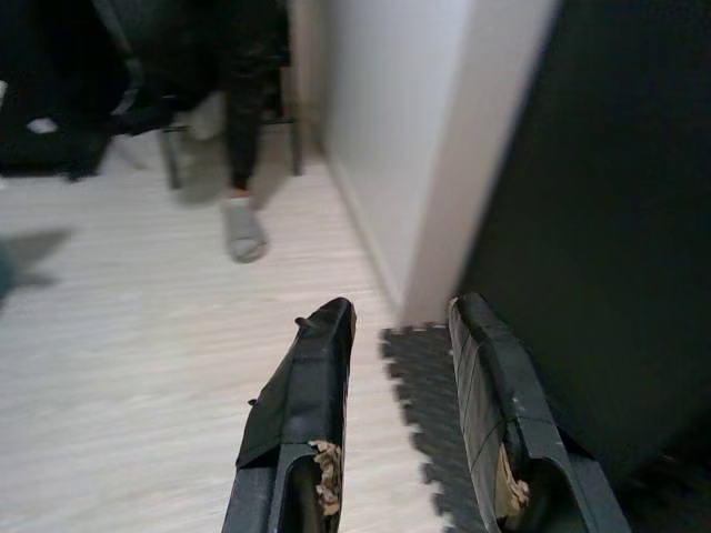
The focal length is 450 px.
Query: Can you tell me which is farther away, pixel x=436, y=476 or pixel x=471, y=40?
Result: I think pixel x=436, y=476.
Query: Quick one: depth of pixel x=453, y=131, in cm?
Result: 71.6 centimetres.
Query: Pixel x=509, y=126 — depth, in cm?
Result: Approximately 73.0 centimetres.
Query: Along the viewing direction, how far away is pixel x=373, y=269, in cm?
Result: Looks like 118.0 centimetres.
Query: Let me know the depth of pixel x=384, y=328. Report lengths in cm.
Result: It's 105.8 centimetres away.
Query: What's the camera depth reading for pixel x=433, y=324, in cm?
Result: I'd estimate 104.9 centimetres.
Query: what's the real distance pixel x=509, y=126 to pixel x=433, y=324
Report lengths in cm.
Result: They're about 48.9 centimetres apart.
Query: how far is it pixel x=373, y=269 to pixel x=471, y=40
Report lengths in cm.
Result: Around 65.7 centimetres, point to point.
